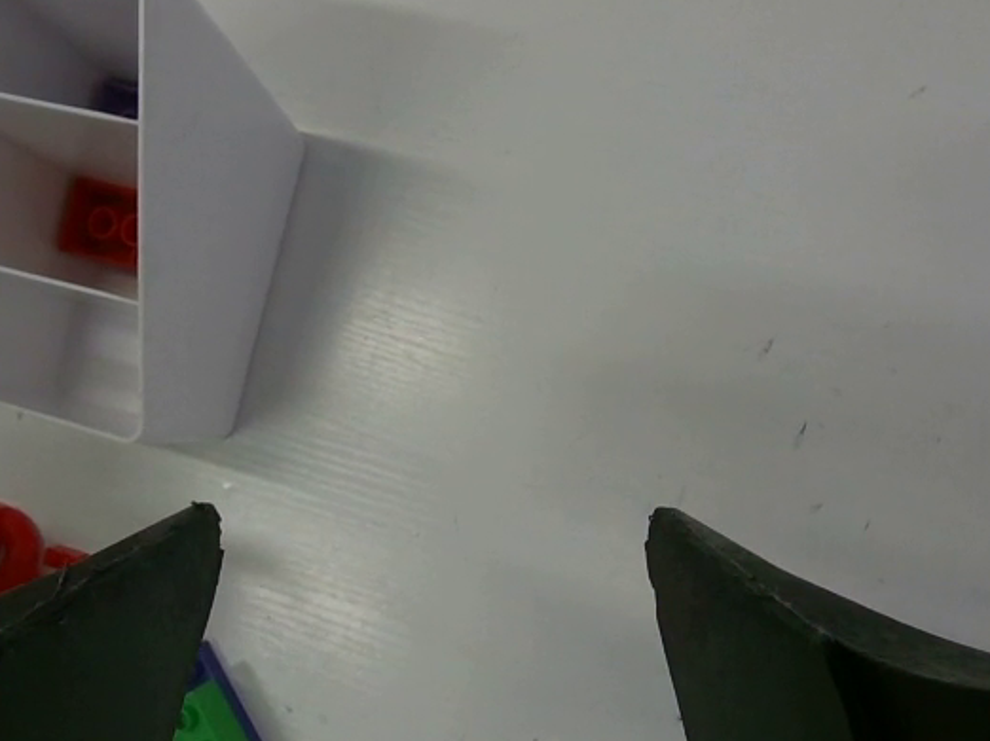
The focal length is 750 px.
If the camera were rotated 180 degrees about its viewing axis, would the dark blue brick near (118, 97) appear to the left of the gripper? No.
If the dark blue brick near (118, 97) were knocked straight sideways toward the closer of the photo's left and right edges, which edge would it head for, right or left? Left.
